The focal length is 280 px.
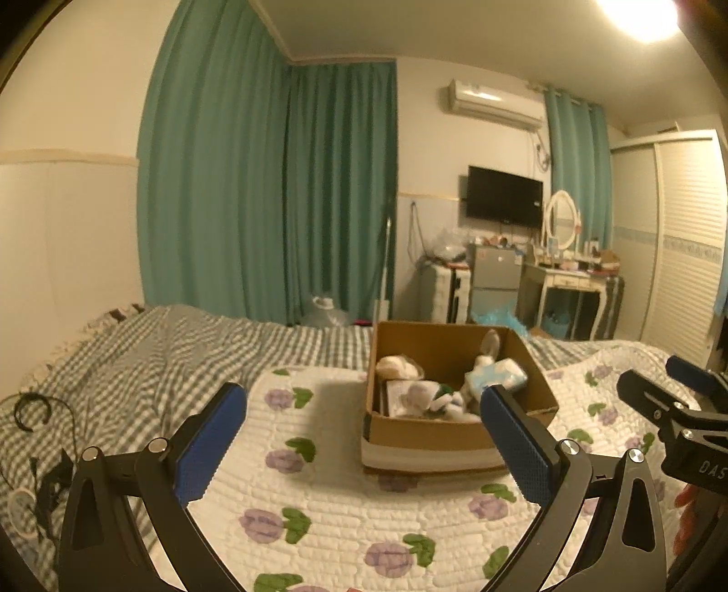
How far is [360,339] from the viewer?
52.3cm

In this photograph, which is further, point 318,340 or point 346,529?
point 318,340

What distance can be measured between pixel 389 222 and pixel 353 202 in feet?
1.065

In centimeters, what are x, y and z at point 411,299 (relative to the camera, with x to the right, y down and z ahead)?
(41.2, -5.2, 226.0)

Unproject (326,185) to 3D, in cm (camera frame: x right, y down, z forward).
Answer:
(-27.2, -97.0, 209.0)

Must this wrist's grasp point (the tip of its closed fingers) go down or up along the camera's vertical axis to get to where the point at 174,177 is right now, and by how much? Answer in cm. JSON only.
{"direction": "up", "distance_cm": 51.5}

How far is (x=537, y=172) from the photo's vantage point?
1.883 metres

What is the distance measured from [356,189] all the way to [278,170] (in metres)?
0.637

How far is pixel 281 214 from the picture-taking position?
203.5 centimetres

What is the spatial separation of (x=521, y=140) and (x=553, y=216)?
729mm

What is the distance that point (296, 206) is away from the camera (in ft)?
6.812

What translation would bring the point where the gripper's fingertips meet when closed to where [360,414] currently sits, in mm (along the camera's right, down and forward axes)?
(0, 94, 188)

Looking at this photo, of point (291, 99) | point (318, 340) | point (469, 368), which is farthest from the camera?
point (291, 99)

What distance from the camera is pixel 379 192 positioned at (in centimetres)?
211.2

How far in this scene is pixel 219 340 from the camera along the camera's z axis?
1.511ft

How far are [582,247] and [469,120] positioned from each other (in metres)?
1.528

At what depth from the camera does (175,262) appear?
0.888 m

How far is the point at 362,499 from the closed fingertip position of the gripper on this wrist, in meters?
0.163

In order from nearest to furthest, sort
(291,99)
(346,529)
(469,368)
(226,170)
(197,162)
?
(346,529)
(469,368)
(197,162)
(226,170)
(291,99)

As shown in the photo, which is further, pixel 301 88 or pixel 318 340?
pixel 301 88

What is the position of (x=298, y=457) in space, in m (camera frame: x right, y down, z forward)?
(-0.064, 0.156, 0.255)

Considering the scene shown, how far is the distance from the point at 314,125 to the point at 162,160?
1.632 meters

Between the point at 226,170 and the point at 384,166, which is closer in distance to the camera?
the point at 226,170

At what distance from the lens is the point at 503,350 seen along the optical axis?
377mm

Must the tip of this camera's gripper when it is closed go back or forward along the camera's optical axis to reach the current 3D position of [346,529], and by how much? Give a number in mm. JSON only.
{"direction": "forward", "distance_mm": 47}

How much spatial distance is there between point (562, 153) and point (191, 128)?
2.762 metres

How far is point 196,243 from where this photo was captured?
1.011 metres
